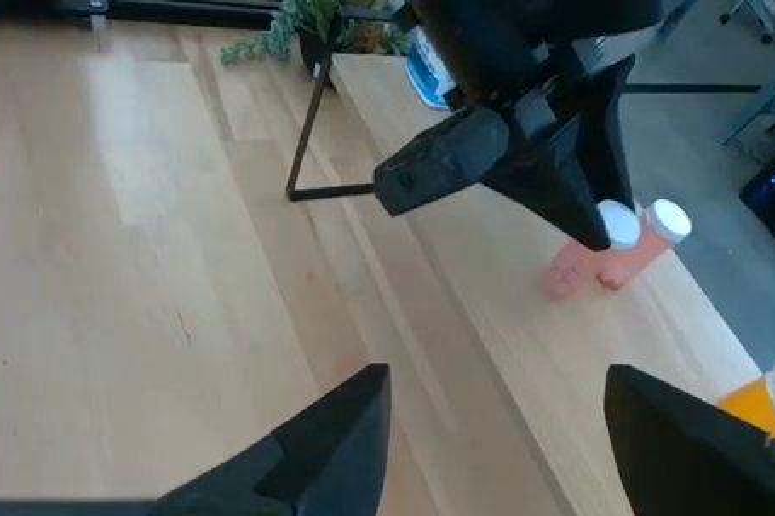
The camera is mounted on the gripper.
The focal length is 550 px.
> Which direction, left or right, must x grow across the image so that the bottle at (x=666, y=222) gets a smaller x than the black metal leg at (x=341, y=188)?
Left
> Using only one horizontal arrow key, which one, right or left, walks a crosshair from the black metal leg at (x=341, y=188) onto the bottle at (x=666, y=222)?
Right
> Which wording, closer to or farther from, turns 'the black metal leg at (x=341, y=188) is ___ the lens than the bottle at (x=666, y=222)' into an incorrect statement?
Closer to
